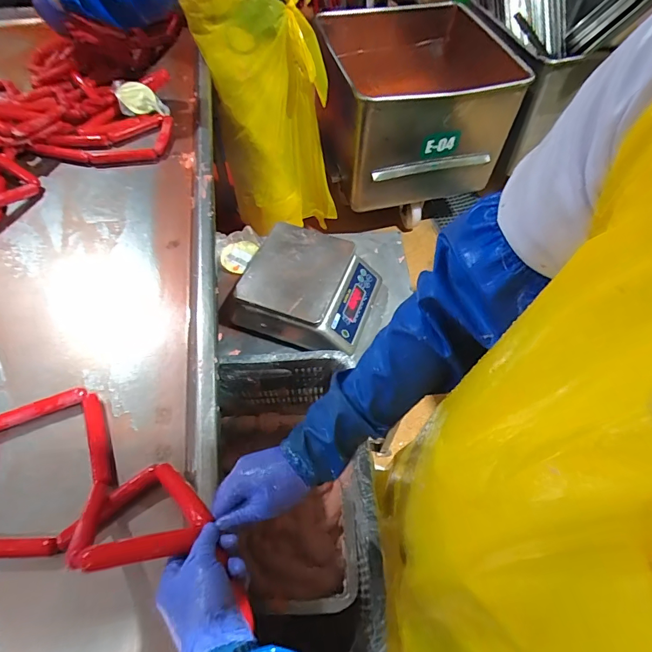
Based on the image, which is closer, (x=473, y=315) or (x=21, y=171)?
(x=473, y=315)

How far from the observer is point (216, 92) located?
120.7 cm

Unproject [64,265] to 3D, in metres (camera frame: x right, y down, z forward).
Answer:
(-0.509, -0.118, 0.797)

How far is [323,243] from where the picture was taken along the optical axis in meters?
0.880

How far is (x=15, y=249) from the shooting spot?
0.814 meters

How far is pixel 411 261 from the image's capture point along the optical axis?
6.796ft

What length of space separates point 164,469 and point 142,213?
559 mm

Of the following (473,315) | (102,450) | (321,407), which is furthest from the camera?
(102,450)

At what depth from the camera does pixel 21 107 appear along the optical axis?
100.3 centimetres

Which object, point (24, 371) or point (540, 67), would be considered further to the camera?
point (540, 67)

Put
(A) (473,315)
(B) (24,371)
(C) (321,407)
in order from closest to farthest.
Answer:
(A) (473,315) → (C) (321,407) → (B) (24,371)

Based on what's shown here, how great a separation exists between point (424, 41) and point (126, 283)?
5.892 feet

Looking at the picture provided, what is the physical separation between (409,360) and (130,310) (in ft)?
1.745

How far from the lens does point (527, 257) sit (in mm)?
313

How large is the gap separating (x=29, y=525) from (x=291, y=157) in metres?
1.312

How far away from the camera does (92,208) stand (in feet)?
2.864

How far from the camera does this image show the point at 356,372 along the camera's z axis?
1.534 feet

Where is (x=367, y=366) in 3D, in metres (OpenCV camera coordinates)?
(0.047, 0.045, 0.457)

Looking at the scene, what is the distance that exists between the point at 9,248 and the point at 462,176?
5.169ft

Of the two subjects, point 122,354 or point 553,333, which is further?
point 122,354

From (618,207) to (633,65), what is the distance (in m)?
0.071

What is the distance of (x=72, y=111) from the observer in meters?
0.991

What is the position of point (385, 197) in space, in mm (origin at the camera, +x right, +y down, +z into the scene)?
(247, -534, 1697)
